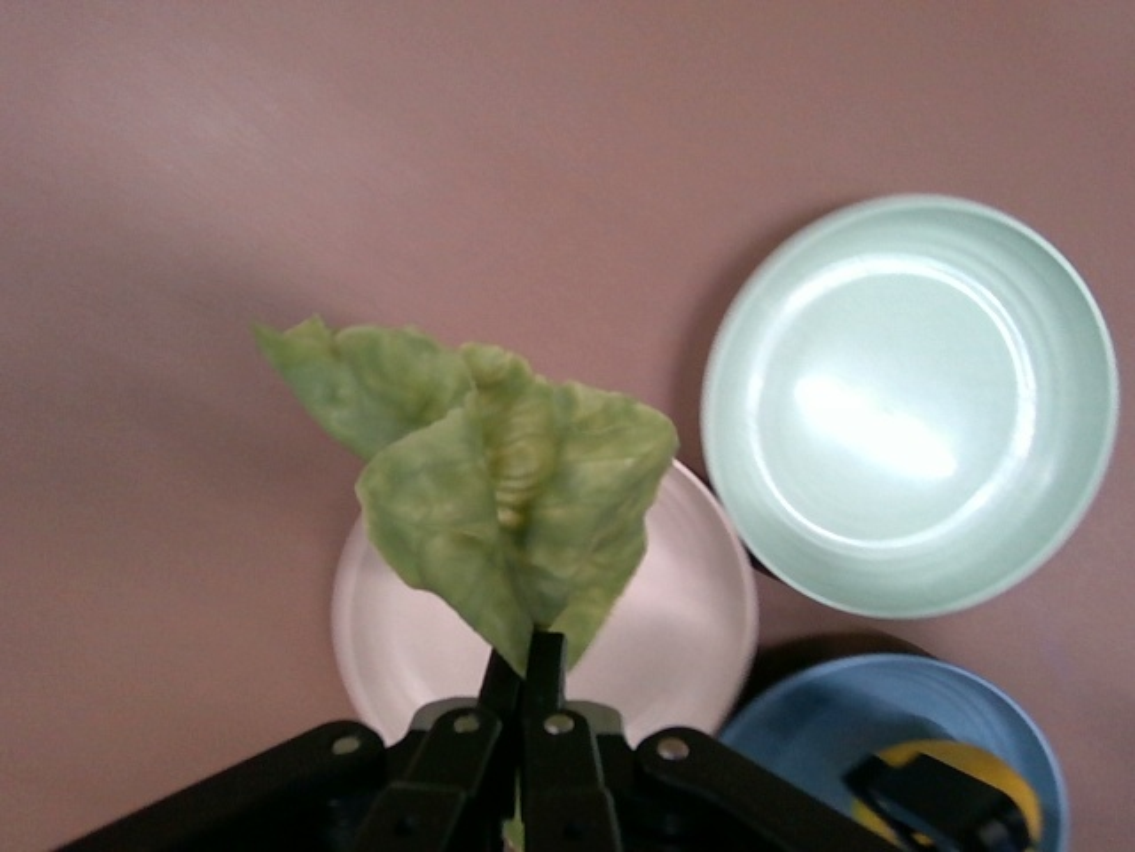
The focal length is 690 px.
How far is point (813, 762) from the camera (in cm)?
35.7
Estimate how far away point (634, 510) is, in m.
0.150
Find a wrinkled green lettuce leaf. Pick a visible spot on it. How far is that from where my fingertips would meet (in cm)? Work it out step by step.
Where the fingertips would meet: pixel (529, 693), depth: about 16.4 cm
Wrinkled green lettuce leaf: pixel (506, 489), depth: about 14.3 cm
Ahead = object depth - fingertip depth = 14.3 - 16.4 = -2.1 cm
Right of the fingertips: about -0.4 cm
Down from the fingertips: about -5.1 cm
Distance = sqrt(ahead^2 + right^2 + down^2) = sqrt((-2.1)^2 + (-0.4)^2 + (-5.1)^2) = 5.5 cm
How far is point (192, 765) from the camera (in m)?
0.353
